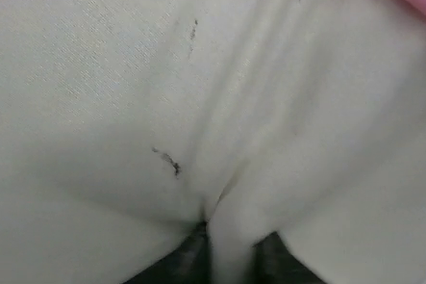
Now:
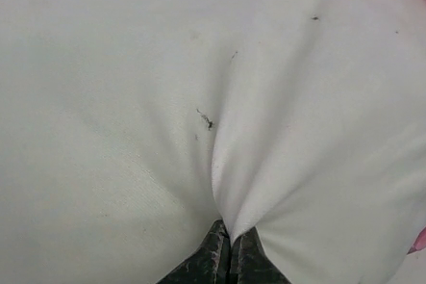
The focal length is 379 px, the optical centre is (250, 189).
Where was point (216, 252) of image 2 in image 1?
on the gripper
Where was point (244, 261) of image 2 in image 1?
on the gripper
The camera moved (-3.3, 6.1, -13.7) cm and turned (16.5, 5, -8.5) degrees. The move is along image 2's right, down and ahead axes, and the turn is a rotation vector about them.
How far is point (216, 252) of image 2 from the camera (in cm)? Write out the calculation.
Match in image 1: it moves with the camera, so can't triangulate
Estimated depth ≈ 11.0 cm
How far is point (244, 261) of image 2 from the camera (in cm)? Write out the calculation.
Match in image 1: it moves with the camera, so can't triangulate
Estimated depth ≈ 10.2 cm
